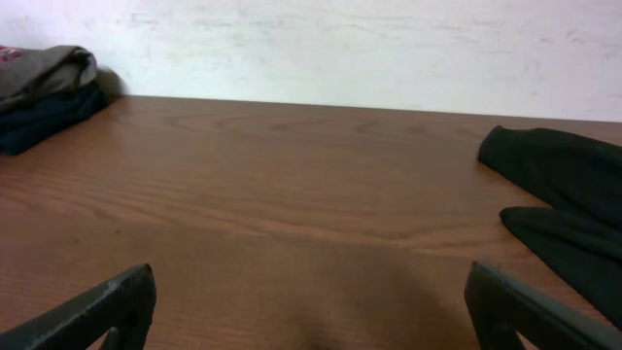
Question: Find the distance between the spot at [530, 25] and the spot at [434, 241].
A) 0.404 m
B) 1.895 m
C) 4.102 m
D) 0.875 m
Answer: A

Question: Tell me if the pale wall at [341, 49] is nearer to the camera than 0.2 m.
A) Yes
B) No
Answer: B

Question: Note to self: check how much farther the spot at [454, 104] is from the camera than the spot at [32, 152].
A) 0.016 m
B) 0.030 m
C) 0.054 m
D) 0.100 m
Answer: D

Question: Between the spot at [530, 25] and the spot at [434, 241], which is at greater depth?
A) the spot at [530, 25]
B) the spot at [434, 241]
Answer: A

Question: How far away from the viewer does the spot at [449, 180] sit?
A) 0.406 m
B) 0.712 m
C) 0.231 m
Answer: A

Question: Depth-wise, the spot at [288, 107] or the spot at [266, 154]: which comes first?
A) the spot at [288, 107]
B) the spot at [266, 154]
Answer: B

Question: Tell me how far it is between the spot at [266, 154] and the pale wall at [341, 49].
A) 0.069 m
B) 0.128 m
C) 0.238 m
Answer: C

